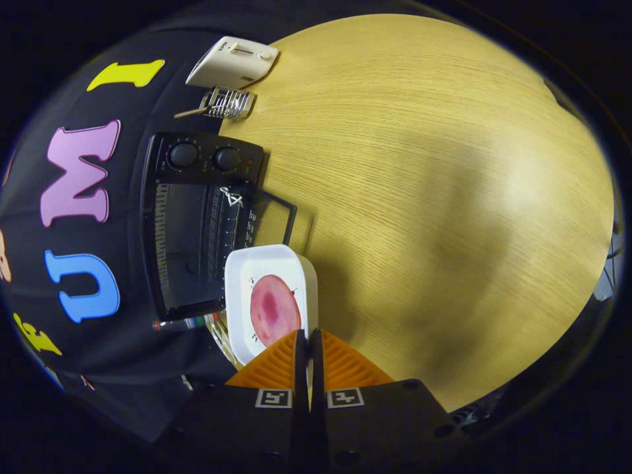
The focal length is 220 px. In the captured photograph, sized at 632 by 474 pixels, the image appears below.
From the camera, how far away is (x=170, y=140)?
20.5 centimetres

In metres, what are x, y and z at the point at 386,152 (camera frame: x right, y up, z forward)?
(0.074, 0.103, 0.203)

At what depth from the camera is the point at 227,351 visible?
1.732ft

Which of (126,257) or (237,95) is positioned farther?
(126,257)

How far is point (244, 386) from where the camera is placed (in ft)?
0.23

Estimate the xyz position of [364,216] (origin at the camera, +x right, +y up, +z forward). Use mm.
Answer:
(52, 25, 229)

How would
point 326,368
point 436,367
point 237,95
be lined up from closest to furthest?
point 326,368 → point 436,367 → point 237,95

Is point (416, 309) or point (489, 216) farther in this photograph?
point (416, 309)

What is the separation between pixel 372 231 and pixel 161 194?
274 mm

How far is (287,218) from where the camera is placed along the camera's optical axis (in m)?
0.31

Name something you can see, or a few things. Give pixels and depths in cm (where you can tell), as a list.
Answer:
- wooden handle (189, 112): 35.5 cm
- black toaster oven (194, 230)
- round wooden table (444, 197): 17.0 cm
- white tray (263, 255)

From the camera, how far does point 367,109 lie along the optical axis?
20.7cm

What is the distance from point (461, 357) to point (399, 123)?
0.29m

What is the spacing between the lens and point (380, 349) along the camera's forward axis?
22.2 centimetres

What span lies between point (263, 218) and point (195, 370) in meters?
0.90

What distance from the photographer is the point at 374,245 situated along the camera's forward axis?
0.732 ft

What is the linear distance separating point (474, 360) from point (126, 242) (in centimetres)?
86.6

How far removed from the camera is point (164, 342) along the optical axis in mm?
662
